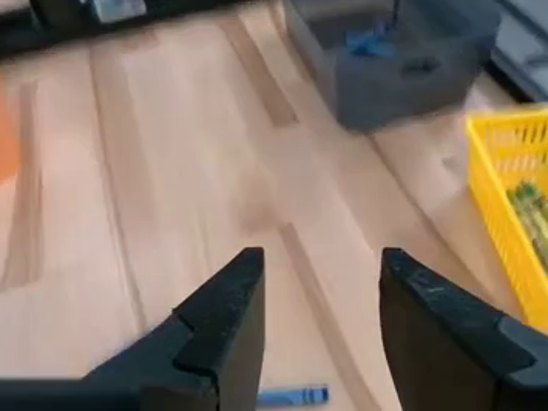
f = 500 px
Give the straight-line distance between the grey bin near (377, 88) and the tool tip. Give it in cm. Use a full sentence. The distance separating the grey bin near (377, 88) from the fingertips is 30.5 cm.
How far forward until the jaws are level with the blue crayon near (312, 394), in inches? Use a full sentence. Ignoring sideways offset, the blue crayon near (312, 394) is ahead of the fingertips along the approach axis by 5.2 in.
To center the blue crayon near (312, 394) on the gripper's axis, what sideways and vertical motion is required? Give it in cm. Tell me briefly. Move 0.5 cm right and 15.3 cm down.
